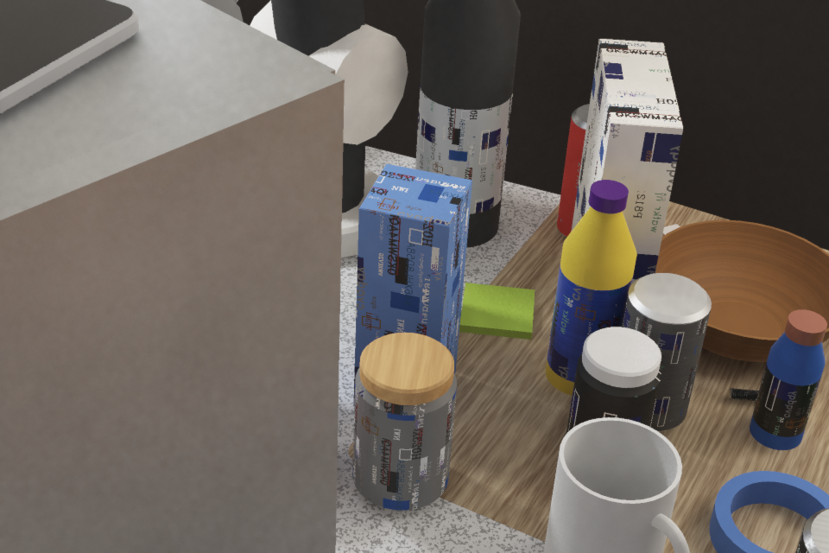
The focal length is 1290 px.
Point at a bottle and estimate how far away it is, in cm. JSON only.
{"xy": [790, 382], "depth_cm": 102.3}
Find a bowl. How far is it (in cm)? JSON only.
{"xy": [748, 281], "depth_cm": 123.3}
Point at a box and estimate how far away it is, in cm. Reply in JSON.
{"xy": [412, 257], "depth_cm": 97.8}
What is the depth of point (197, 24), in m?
0.53
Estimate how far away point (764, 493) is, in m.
1.01
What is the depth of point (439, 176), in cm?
100.8
